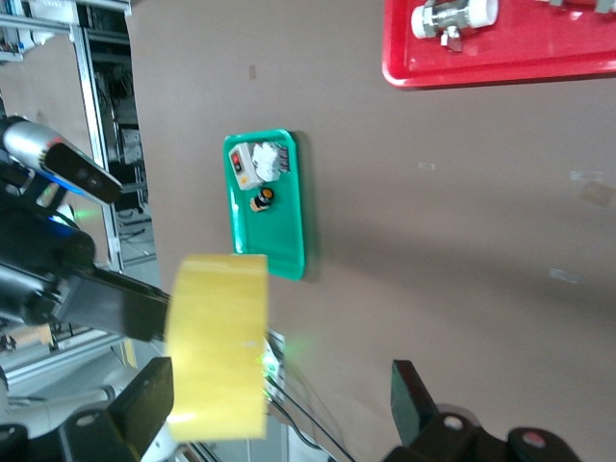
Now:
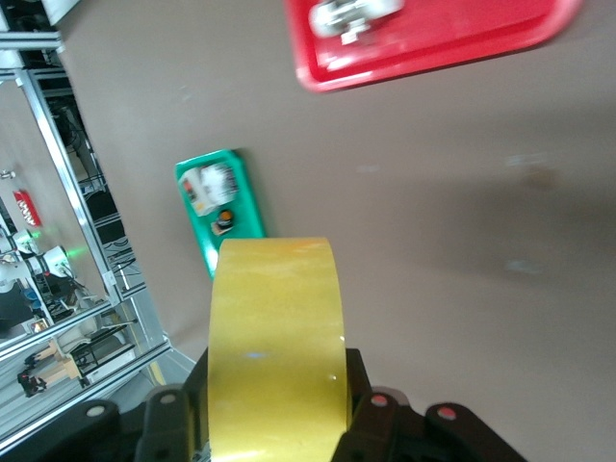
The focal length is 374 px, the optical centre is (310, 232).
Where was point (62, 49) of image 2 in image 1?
[129, 13]
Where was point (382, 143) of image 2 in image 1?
[448, 144]
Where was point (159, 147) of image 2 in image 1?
[210, 120]
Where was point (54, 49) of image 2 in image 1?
[122, 11]
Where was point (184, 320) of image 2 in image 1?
hidden
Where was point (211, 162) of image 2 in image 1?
[264, 139]
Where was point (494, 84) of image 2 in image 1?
[571, 103]
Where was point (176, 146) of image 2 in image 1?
[229, 121]
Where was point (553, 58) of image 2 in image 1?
out of view
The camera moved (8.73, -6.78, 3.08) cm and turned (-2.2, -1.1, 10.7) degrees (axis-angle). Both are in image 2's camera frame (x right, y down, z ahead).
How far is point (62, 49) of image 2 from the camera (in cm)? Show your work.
Match in image 1: (129, 13)
Lens distortion: small
With the camera's turn undone = (129, 13) rotated by (2.2, 1.1, -10.7) degrees = (95, 33)
Shift in x = 95 − 62 = 33 px
Pixels from centre = 95 − 310 = -215 px
Depth = (focal length × move right − pixels from centre × move ahead) ÷ shift = (374 × 8.73 − (-215) × 3.08) ÷ 33 = (3265.02 − (-662.2)) ÷ 33 = 3927.22 ÷ 33 = 119.0 cm
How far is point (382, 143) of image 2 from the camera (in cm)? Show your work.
Match in image 1: (448, 144)
Lens distortion: small
With the camera's turn undone = (448, 144) rotated by (2.2, 1.1, -10.7) degrees = (437, 103)
Shift in x = 437 − 382 = 55 px
Pixels from centre = 437 − 310 = 127 px
Depth = (focal length × move right − pixels from centre × move ahead) ÷ shift = (374 × 8.73 − 127 × 3.08) ÷ 55 = (3265.02 − 391.16) ÷ 55 = 2873.86 ÷ 55 = 52.3 cm
